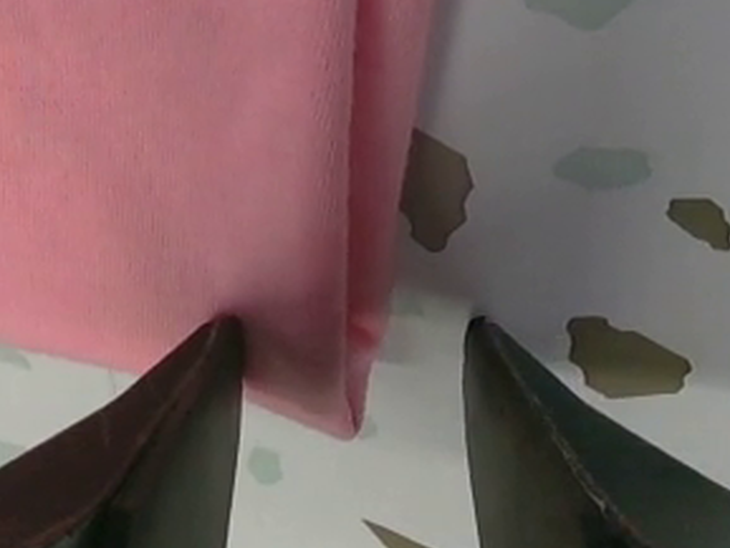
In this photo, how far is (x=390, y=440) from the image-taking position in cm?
17.4

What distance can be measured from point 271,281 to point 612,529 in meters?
0.068

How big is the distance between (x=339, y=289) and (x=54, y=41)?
0.047 metres

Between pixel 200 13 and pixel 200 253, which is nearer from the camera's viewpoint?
pixel 200 13

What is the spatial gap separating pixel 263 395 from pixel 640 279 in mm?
59

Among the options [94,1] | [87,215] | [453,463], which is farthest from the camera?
[453,463]

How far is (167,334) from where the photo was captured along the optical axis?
0.481 ft

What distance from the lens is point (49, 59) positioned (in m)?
0.115

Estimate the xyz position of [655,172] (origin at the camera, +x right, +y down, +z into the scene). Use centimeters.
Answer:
(3.6, -1.3, 12.3)

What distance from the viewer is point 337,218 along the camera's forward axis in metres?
0.121

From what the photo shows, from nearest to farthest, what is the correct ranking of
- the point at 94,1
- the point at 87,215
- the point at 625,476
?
the point at 625,476
the point at 94,1
the point at 87,215

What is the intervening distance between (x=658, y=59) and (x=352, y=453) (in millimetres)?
94

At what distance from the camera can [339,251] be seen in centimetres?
12.5

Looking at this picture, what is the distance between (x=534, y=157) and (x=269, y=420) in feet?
0.252

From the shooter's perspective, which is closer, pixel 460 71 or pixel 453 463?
pixel 460 71

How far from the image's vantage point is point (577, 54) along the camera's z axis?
0.376 ft

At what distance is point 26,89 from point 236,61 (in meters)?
0.028

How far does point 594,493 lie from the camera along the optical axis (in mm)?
84

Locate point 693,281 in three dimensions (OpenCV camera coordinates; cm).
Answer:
(4.4, 0.1, 13.4)

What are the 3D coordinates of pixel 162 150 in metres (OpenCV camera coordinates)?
(-0.025, -0.015, 0.122)

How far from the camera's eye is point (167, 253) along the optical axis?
0.134 metres

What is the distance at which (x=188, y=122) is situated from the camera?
0.118 m
